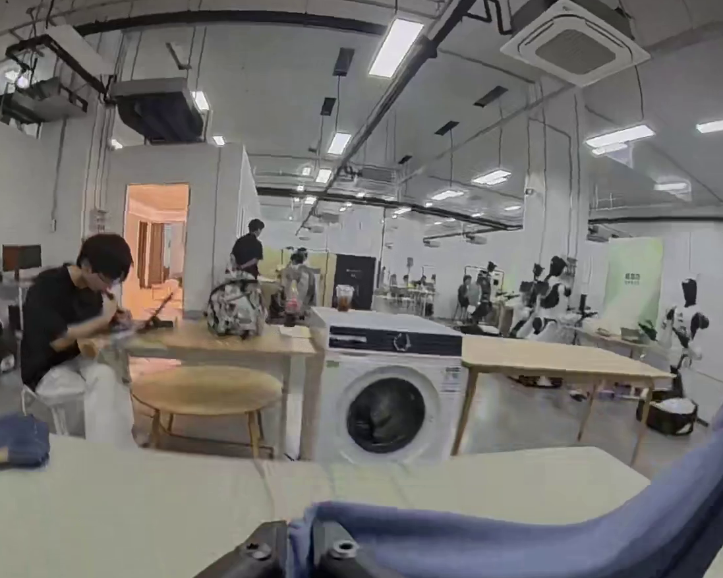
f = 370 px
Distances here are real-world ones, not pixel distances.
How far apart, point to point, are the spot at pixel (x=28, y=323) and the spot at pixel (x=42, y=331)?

Somewhere around 9.5 centimeters.

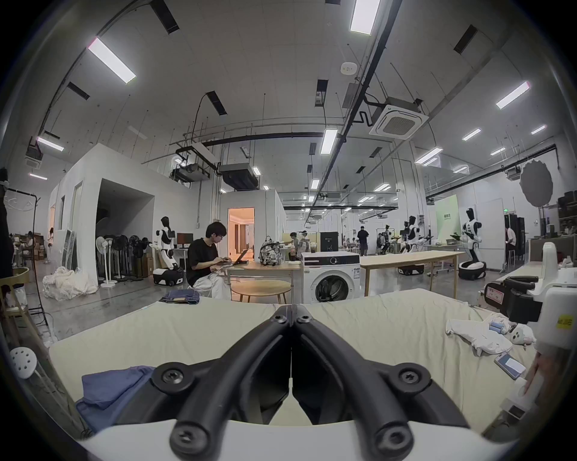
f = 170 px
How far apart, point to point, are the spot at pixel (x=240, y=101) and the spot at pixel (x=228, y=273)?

Somewhere around 525.5 centimeters.

